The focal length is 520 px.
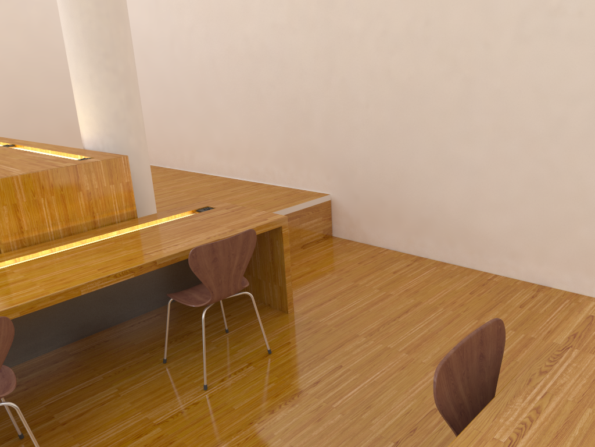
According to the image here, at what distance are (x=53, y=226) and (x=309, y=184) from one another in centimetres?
229

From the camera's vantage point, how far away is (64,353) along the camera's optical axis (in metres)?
2.83

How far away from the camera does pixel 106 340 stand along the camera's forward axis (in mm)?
2943

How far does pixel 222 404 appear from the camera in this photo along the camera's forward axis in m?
2.31

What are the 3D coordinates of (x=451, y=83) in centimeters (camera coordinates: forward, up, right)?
(340, 92, 101)

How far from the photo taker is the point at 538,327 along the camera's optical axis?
2.78 m

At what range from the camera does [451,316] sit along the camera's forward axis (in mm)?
2960

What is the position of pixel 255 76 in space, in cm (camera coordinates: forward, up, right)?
(471, 134, -38)

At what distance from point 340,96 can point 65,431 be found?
2974 mm

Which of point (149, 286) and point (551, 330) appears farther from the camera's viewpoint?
point (149, 286)

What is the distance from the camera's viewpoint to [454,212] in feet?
11.9

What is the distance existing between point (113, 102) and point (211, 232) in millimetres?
1290

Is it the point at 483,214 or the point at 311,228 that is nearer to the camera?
the point at 483,214

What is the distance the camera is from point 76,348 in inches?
113

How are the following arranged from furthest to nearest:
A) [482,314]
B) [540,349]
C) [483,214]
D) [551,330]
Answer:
[483,214]
[482,314]
[551,330]
[540,349]

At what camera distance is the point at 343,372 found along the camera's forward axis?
97.9 inches

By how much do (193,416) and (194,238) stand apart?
2.87 feet

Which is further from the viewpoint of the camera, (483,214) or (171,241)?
(483,214)

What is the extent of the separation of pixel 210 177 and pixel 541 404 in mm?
4530

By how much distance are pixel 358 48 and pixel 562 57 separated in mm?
1449

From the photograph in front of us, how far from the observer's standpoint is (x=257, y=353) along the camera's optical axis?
8.87 ft

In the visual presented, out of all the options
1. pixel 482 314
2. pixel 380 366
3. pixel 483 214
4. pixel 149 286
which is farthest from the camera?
pixel 483 214

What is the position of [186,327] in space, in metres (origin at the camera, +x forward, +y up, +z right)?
(3.03, -0.61, -0.65)
